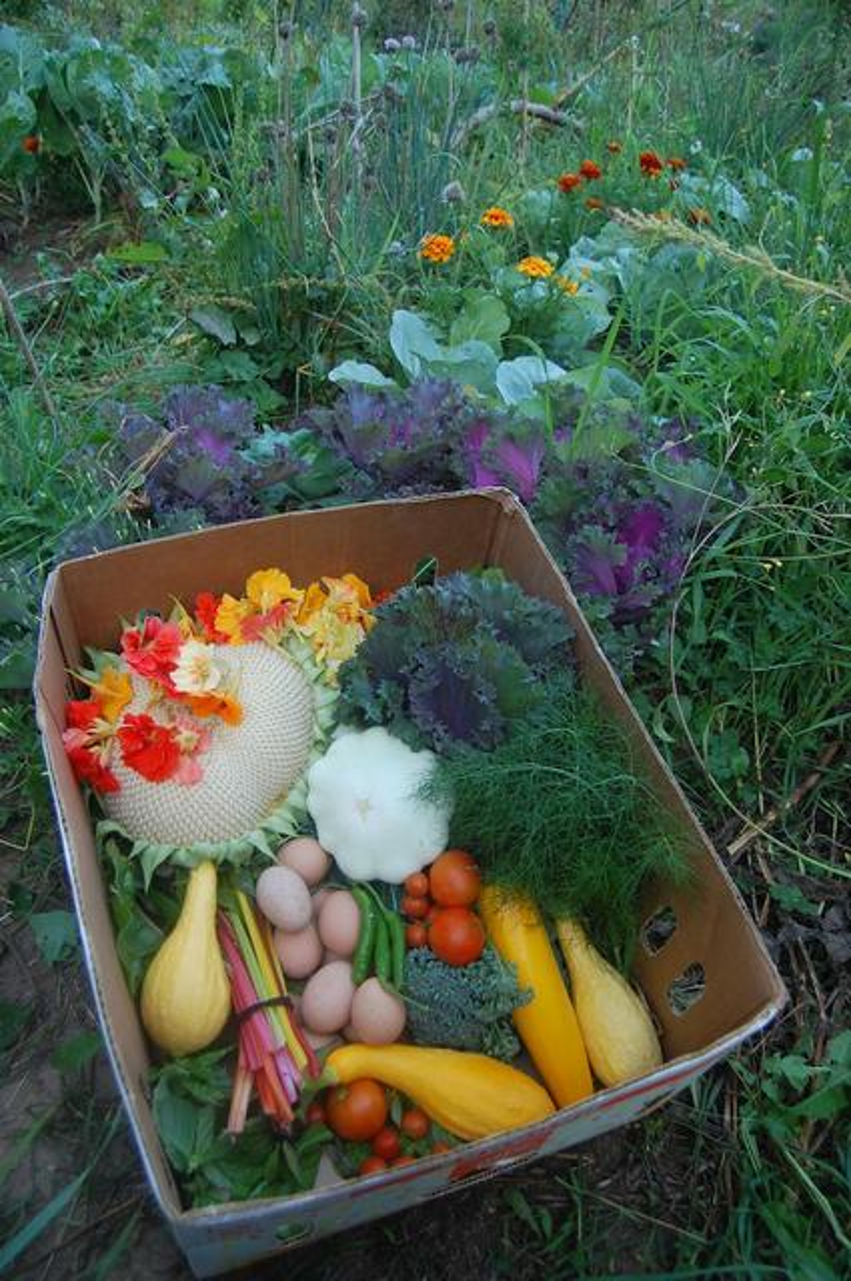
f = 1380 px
camera to the broccoli floret near (463, 1001) distance pls
Answer in m.
Answer: 1.14 metres
What is the distance between the camera and the yellow crookneck squash near (449, 1085) in m?
Answer: 1.10 metres
How far is the broccoli floret near (463, 1001) away from the yellow crookneck squash near (449, 1085) in m?
Answer: 0.07 metres
Estimate how far from the lens the white patty pan squash near (375, 807) is. Answer in m.
Answer: 1.21 metres
How far from the camera would you say the point at (847, 419) is in m?
Answer: 1.56 metres
